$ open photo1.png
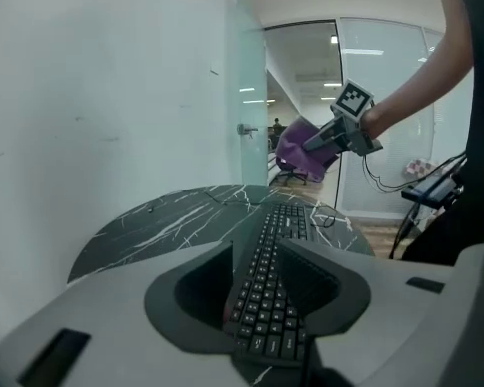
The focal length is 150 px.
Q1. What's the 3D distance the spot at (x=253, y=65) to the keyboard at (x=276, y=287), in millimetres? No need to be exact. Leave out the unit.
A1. 1804

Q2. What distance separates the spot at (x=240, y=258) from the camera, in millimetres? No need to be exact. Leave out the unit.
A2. 303

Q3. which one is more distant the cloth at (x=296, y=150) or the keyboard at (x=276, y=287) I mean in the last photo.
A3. cloth

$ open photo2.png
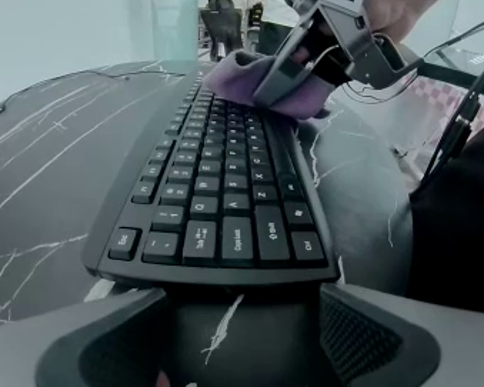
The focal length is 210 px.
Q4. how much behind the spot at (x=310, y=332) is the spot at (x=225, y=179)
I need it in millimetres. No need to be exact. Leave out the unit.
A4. 49

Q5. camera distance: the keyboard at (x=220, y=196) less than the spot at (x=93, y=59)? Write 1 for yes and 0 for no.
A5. 1

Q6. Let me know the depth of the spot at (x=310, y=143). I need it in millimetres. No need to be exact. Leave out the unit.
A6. 236

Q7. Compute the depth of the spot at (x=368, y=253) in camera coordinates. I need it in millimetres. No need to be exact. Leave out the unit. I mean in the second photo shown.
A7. 132

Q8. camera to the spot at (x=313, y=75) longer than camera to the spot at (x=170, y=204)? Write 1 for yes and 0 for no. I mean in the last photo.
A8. 1

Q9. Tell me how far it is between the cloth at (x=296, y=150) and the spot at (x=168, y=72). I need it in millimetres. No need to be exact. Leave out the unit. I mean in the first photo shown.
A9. 702

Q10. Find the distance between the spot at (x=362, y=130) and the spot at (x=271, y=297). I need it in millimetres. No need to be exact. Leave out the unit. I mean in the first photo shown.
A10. 366

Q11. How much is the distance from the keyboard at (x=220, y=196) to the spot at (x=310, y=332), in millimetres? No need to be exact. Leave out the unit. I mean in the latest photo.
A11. 94

